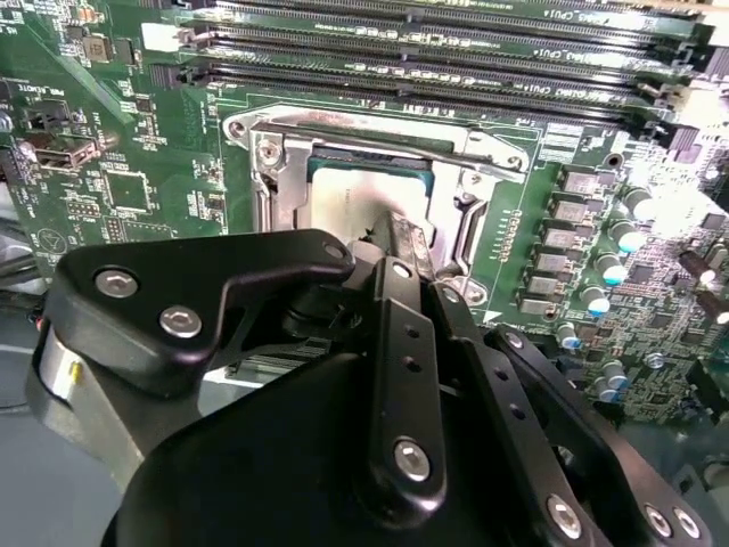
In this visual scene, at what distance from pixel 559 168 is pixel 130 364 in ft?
0.46

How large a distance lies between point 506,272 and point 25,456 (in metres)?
0.20

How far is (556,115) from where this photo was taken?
0.14 m

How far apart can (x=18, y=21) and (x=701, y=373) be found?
282mm

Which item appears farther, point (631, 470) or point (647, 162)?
point (647, 162)

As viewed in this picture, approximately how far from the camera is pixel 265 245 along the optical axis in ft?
0.33

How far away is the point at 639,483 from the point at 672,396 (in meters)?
0.15

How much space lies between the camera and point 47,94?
0.505 feet

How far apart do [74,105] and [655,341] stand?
0.789 ft

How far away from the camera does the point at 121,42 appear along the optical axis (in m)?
0.14

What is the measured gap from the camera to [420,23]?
0.421 ft

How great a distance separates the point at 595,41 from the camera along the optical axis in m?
0.13

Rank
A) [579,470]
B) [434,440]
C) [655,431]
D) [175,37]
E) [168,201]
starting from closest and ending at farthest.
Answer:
[434,440] < [579,470] < [175,37] < [168,201] < [655,431]

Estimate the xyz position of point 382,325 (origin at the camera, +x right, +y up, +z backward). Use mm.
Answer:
(4, -11, -91)

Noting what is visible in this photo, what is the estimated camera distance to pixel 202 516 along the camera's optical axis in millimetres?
51

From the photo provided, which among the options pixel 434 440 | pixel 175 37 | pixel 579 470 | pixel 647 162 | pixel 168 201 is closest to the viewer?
pixel 434 440

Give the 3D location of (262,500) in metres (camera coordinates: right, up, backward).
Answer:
(-0.013, -0.029, -0.056)

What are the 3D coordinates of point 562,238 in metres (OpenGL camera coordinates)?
(0.069, 0.011, -0.157)

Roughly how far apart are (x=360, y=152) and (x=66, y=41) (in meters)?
0.10

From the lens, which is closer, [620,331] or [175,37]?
[175,37]

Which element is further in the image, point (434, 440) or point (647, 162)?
point (647, 162)

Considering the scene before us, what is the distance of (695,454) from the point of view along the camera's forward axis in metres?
0.20

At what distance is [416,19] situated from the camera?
0.420 ft
